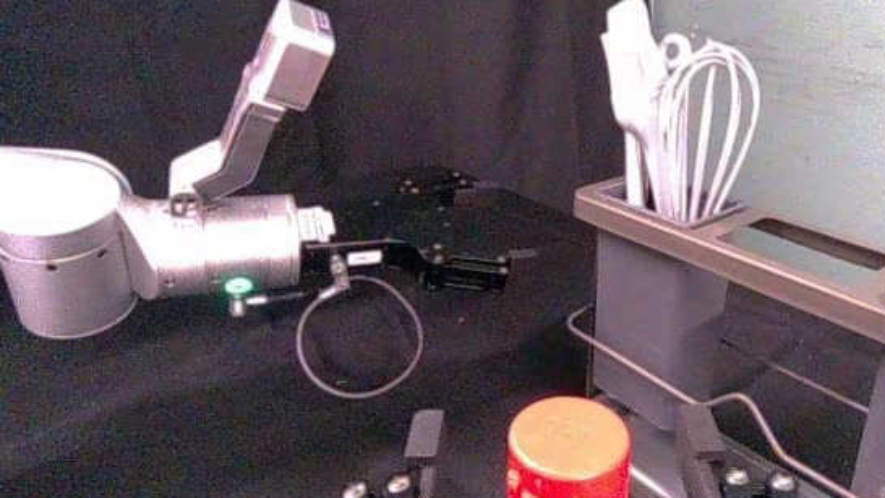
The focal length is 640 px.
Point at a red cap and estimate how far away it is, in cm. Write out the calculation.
Position in the image: (566, 474)
Edge pixels: (506, 475), (629, 475)
Size in the image = 629 - 506 = 123 px
Real size ~ 2.9 cm
Distance = focal length * real size / size in the image = 640 * 2.9 / 123 = 15.1 cm
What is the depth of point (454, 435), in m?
0.396
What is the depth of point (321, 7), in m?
0.786
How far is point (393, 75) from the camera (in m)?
0.860
